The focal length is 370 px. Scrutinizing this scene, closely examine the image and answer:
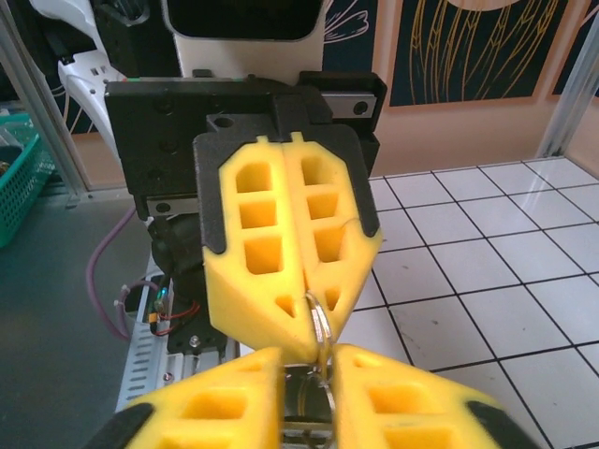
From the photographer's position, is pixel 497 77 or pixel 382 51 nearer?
pixel 382 51

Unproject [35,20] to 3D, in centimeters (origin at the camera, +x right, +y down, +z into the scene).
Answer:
(-26.0, -20.5, 36.1)

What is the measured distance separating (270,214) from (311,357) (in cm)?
4.1

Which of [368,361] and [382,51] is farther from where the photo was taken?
[382,51]

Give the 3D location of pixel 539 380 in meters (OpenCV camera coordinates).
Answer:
(0.269, 0.170, 0.410)

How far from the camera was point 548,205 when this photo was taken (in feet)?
2.14

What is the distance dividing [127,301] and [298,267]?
48.2 centimetres

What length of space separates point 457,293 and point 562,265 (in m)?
0.18

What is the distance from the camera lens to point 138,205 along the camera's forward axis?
0.493 feet

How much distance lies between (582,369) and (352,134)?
47.0cm

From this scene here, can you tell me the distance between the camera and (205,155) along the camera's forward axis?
106 mm

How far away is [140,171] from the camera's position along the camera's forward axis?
0.434 feet

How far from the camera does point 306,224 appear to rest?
10.3 centimetres

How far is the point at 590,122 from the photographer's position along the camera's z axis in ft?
2.47

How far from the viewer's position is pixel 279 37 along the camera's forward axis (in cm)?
11.8

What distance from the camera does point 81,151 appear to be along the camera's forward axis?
26.90 inches

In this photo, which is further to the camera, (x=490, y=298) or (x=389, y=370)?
(x=490, y=298)
